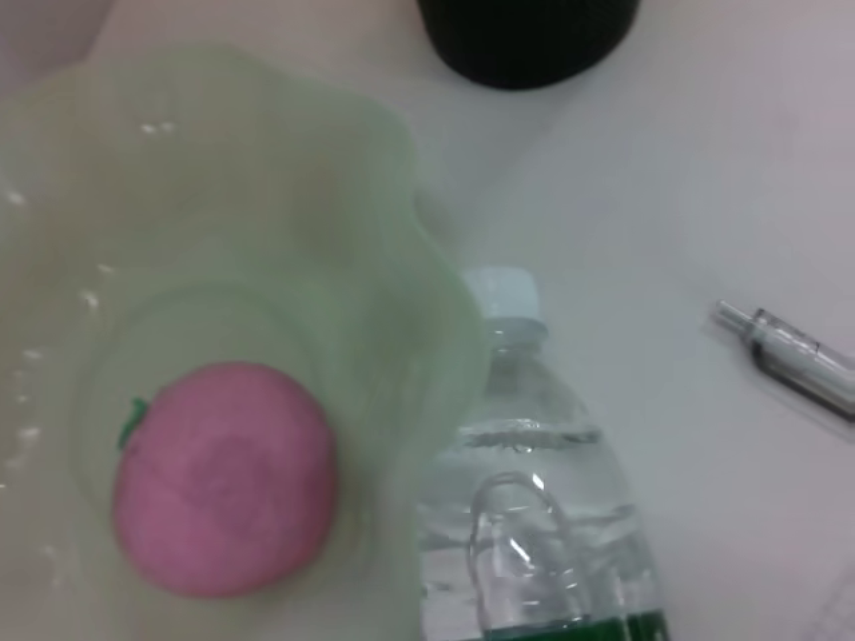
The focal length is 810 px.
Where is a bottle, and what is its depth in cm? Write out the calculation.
Pixel: (500, 43)
Edges: (433, 44), (617, 44)
Span in pixels = 617 - 433 = 184 px
Real span ~ 6.4 cm
Depth = focal length * real span / span in pixels = 810 * 6.4 / 184 = 28.2 cm
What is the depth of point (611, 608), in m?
0.22
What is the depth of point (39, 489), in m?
0.28
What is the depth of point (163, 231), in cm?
29.8
